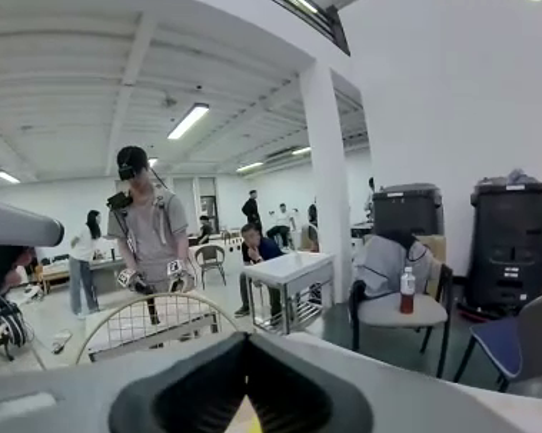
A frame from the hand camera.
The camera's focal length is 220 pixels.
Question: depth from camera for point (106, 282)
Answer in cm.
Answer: About 251.4 centimeters.

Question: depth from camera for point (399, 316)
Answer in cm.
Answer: About 87.5 centimeters.

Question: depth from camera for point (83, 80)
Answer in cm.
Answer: About 151.7 centimeters.

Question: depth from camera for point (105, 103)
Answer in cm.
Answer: About 205.2 centimeters.

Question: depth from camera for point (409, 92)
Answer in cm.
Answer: About 199.9 centimeters.

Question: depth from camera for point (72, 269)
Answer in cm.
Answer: About 212.7 centimeters.

